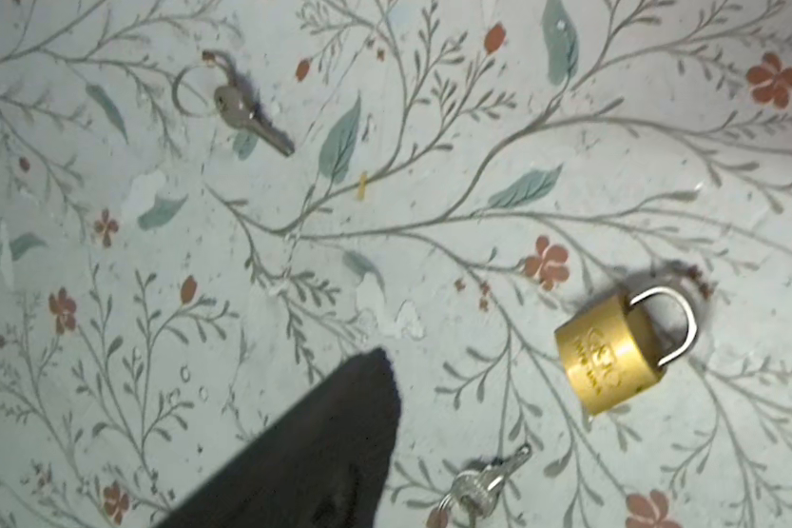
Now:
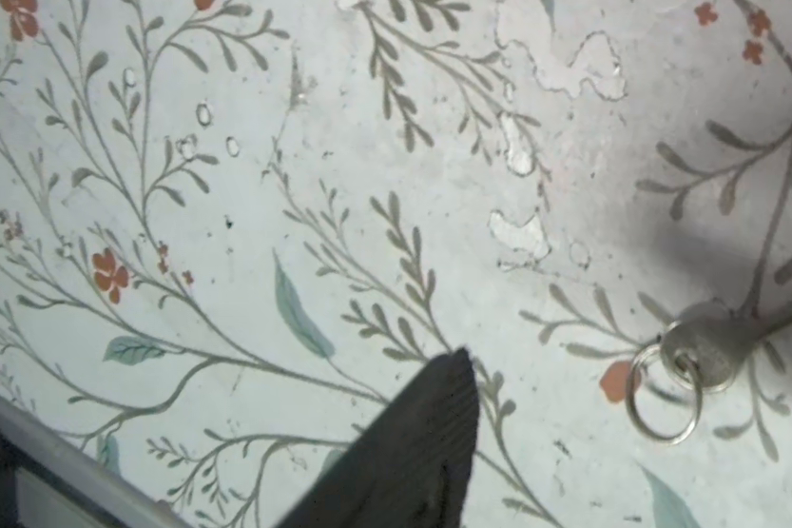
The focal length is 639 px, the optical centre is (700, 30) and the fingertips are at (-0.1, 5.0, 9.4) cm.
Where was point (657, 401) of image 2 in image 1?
out of view
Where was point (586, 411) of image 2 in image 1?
out of view
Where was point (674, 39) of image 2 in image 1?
[446, 300]
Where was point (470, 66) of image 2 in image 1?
[342, 326]
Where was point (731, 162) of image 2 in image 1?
[480, 370]
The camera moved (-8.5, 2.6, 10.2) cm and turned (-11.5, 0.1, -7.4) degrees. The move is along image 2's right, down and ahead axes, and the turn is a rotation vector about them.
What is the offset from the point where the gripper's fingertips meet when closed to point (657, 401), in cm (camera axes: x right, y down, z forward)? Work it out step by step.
Same point in image 1: out of view, so can't triangulate
Depth ≈ 12.6 cm
Right of the camera ≈ -0.8 cm
Down from the camera ≈ 6.8 cm
From the fingertips = (right, down, depth) - fingertips = (-0.8, 6.8, 12.6) - (-0.1, 5.0, 9.4) = (-0.7, 1.8, 3.2) cm
Would closing now pinch that exact spot? no
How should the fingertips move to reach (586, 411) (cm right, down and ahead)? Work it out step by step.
Same point in image 1: out of view, so can't triangulate
Depth ≈ 13.3 cm
Right of the camera ≈ -2.4 cm
Down from the camera ≈ 7.4 cm
From the fingertips = (right, down, depth) - fingertips = (-2.4, 7.4, 13.3) - (-0.1, 5.0, 9.4) = (-2.3, 2.4, 3.9) cm
Would closing now pinch that exact spot? no
